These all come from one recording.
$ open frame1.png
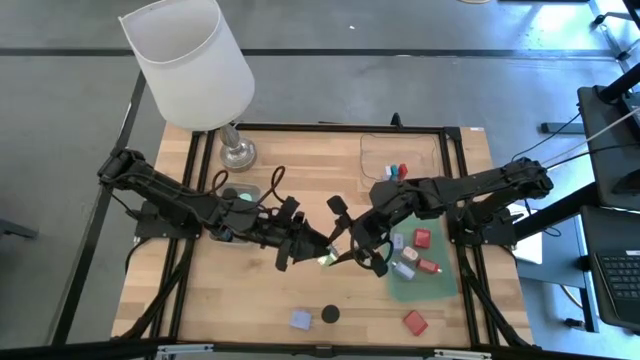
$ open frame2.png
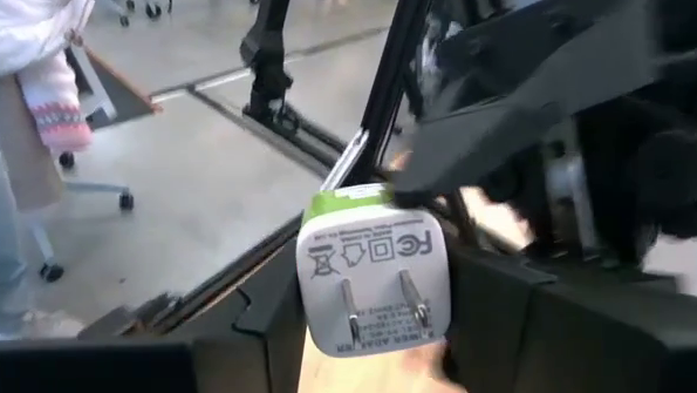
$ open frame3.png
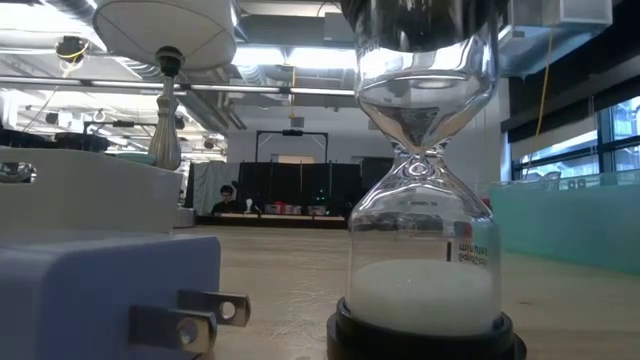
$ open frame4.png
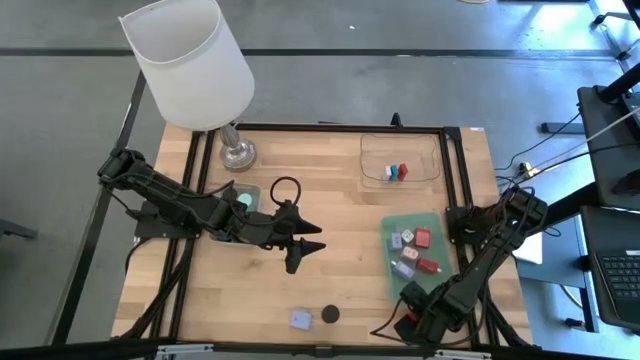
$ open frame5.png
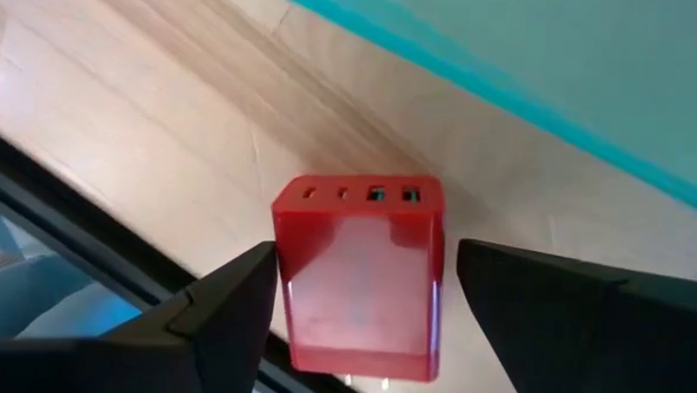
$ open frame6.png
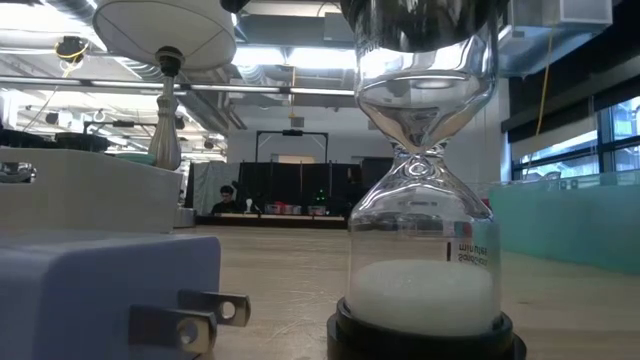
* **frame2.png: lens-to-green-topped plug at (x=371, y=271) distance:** 8.1 cm
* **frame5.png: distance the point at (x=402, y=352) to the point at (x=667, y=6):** 10.4 cm
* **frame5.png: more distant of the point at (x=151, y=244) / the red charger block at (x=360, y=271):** the point at (x=151, y=244)
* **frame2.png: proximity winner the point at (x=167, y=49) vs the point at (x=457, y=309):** the point at (x=457, y=309)
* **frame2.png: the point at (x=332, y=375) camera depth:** 42.1 cm
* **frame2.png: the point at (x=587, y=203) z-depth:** 13.7 cm
